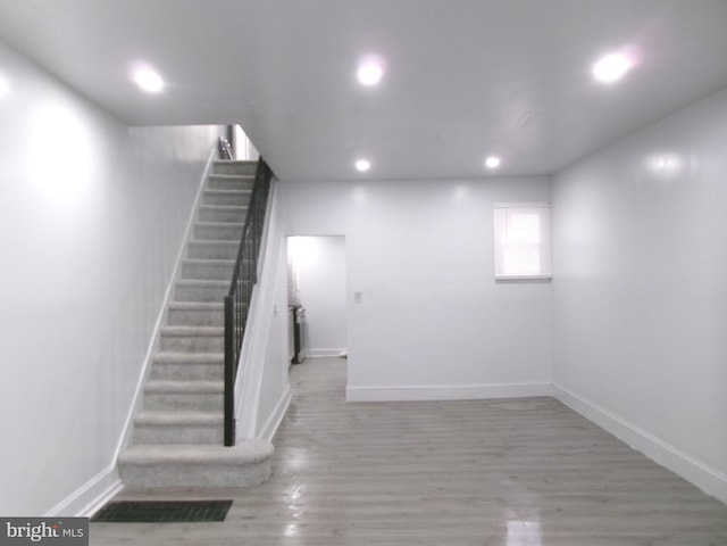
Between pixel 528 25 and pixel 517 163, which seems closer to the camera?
pixel 528 25

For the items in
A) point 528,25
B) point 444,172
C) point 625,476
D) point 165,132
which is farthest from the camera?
point 444,172

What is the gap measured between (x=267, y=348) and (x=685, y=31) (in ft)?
12.0

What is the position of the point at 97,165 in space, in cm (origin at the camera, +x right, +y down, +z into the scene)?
(-176, -71, 284)

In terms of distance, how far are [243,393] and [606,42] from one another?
129 inches

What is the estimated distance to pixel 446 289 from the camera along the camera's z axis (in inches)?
204

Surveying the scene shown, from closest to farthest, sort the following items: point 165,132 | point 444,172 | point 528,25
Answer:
point 528,25
point 165,132
point 444,172

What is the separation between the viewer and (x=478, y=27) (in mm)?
2006

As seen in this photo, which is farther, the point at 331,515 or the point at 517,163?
the point at 517,163

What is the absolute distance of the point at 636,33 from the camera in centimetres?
207

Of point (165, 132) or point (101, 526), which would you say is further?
point (165, 132)

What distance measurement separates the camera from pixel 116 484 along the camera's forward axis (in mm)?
2994

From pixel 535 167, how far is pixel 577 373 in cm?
229

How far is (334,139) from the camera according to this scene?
3.63m

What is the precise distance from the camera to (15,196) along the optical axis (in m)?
2.16

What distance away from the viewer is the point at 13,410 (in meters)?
2.11

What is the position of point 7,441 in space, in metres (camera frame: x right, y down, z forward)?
(-1.72, 0.82, 2.08)

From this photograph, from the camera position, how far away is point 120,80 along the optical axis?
249 centimetres

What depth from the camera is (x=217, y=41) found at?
210 cm

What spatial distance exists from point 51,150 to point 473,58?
2377mm

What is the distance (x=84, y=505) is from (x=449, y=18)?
3.41 m

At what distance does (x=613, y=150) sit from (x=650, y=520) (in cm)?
295

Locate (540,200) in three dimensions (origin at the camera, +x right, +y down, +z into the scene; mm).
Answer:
(2143, -875, 5207)
